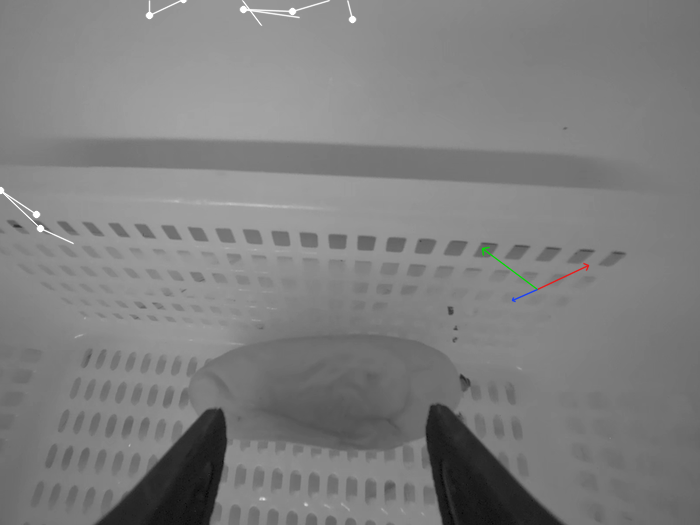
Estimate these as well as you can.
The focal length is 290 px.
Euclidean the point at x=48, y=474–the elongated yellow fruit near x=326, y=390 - 160 millimeters.
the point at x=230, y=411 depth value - 121 millimeters.
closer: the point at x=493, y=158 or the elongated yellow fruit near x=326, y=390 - The elongated yellow fruit near x=326, y=390.
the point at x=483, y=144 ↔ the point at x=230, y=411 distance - 162 millimeters.
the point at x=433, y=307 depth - 142 millimeters.
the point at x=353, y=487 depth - 153 millimeters.
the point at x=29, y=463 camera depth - 143 millimeters.
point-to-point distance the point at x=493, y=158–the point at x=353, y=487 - 170 millimeters.
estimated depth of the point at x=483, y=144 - 148 millimeters.
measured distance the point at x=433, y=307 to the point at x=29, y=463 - 222 millimeters.
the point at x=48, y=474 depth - 144 millimeters.
